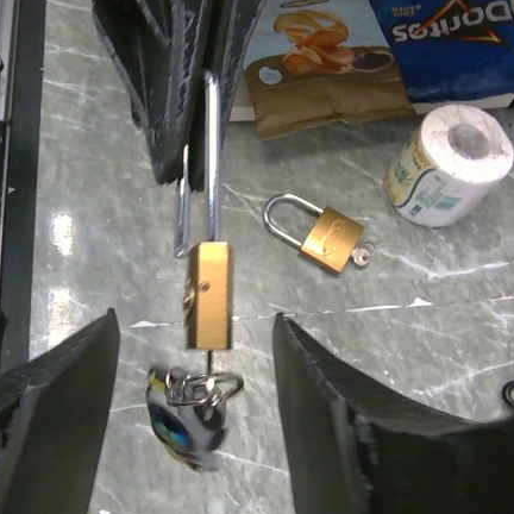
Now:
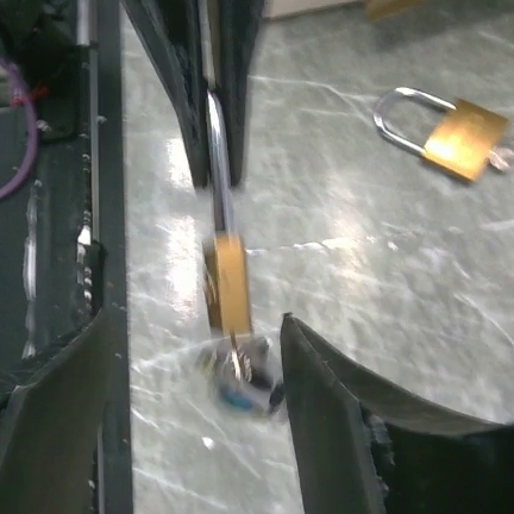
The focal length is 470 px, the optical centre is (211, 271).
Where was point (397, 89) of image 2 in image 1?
[281, 194]
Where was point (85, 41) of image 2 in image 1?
[2, 117]
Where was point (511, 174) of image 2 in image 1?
[367, 269]
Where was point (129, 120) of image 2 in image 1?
[40, 195]
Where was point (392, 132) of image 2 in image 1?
[276, 228]
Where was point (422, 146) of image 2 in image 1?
[301, 242]
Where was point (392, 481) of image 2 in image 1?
on the gripper
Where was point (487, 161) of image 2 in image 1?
[349, 257]
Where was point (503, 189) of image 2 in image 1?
[362, 281]
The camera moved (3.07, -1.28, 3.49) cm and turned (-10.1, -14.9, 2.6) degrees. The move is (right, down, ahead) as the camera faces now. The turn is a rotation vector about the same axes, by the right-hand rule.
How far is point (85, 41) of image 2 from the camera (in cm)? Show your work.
Same point in image 1: (2, 117)
Lens distortion: small
With the camera's turn undone = (2, 117) rotated by (10.1, 14.9, -2.6) degrees = (118, 43)
Disparity in x = 118 - 85 = 33 px
Pixels from centre = 118 - 211 = -93 px
Depth = (focal length * move right - pixels from centre * move ahead) / disparity = (470 * 3.07 - (-93) * 3.49) / 33 = (1442.9 - (-324.57)) / 33 = 1767.47 / 33 = 53.6 cm
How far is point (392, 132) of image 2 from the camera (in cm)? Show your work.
Same point in image 1: (276, 228)
Lens distortion: small
With the camera's turn undone = (276, 228) rotated by (10.1, 14.9, -2.6) degrees = (409, 129)
Disparity in x = 409 - 392 = 17 px
Pixels from centre = 409 - 211 = 198 px
Depth = (focal length * move right - pixels from centre * move ahead) / disparity = (470 * 3.07 - 198 * 3.49) / 17 = (1442.9 - 691.02) / 17 = 751.88 / 17 = 44.2 cm
